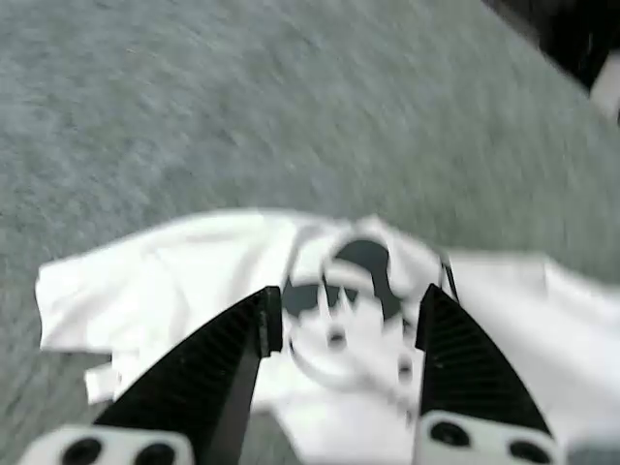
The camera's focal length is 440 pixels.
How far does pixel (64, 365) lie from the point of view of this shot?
228 mm.
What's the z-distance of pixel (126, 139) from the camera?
238 mm.
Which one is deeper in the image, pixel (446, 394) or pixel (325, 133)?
Pixel (325, 133).
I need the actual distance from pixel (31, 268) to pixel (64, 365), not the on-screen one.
53 mm.
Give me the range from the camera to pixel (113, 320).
233 mm.
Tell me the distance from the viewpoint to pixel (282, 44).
257 mm.
